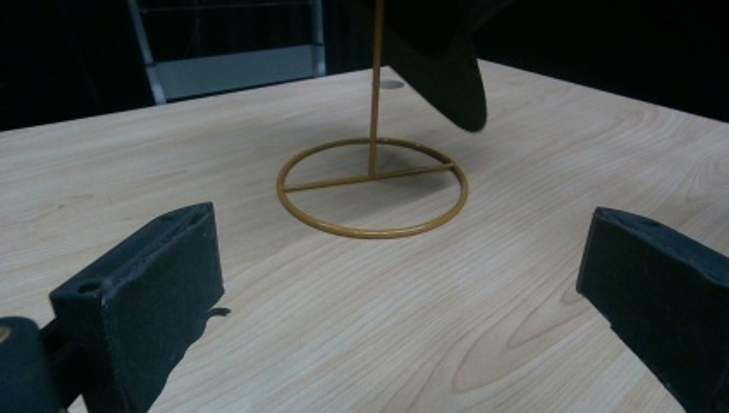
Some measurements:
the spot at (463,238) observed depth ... 0.261 m
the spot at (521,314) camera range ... 0.205 m
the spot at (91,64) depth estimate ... 1.388 m
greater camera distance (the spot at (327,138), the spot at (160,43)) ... The spot at (160,43)
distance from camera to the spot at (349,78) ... 0.591 m
